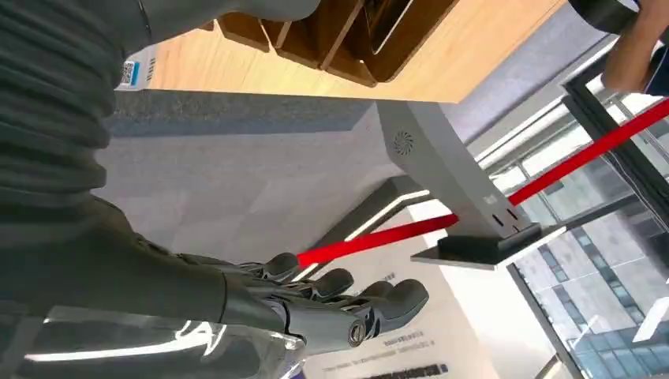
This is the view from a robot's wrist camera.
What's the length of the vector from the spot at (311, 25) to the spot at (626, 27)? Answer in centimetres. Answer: 81.5 centimetres
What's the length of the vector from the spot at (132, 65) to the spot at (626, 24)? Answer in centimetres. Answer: 87.9 centimetres
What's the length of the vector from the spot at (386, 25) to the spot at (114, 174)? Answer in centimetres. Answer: 184.7 centimetres
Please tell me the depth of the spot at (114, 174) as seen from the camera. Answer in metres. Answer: 1.630 metres
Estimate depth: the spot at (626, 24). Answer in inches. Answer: 26.5 inches
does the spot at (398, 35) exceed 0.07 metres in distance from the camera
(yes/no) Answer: Yes
